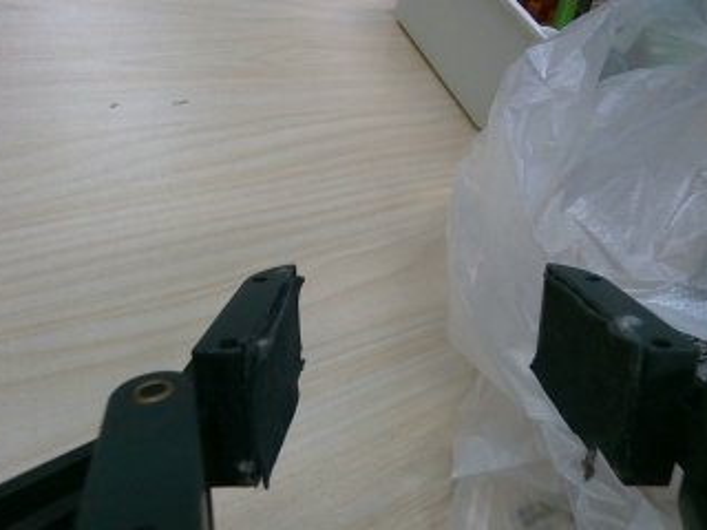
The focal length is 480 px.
Q: distance the spot at pixel (405, 453) and the spot at pixel (429, 440)
Give it in cm.
A: 1.2
Q: Distance of the spot at pixel (16, 409) relative to the spot at pixel (67, 482)? Give it in cm.
A: 12.6
Q: From the camera, how far is the spot at pixel (261, 162)? Give it in cm.
A: 25.9
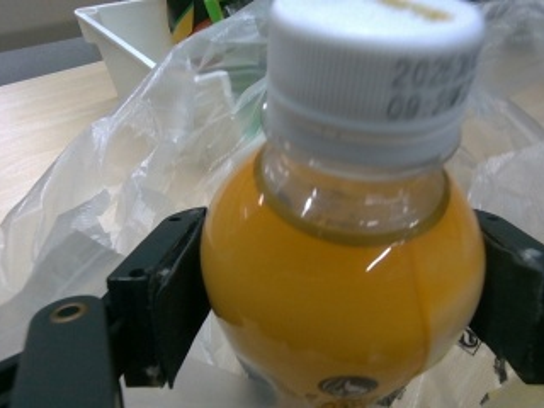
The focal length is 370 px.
Q: distance the spot at pixel (417, 291) and the spot at pixel (351, 320)
Give it in cm.
A: 1.2
Q: Distance of the spot at pixel (396, 330) relative to the spot at pixel (7, 228)? Give it in cm.
A: 27.0
Q: From the camera, how far is the spot at pixel (396, 330)? Give it in cm.
A: 6.0
